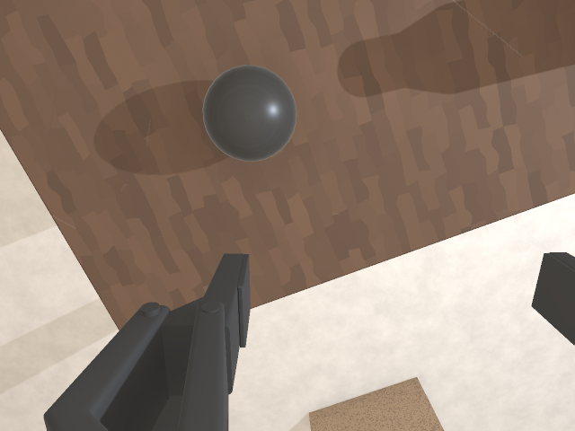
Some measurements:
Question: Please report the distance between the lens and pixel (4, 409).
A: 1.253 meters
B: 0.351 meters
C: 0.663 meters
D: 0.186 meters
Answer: A: 1.253 meters

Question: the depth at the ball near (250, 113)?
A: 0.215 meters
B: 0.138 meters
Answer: A: 0.215 meters

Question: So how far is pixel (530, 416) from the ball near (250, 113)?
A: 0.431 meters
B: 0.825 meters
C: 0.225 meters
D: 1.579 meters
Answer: D: 1.579 meters

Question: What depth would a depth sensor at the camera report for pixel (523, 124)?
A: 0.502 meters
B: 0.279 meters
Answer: B: 0.279 meters

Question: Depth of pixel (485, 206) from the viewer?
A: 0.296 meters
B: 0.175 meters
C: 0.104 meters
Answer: A: 0.296 meters

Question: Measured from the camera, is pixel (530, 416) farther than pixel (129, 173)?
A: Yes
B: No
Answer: A: Yes

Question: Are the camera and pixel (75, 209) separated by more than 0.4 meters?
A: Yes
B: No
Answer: B: No

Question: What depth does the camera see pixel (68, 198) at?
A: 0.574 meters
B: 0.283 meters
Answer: B: 0.283 meters

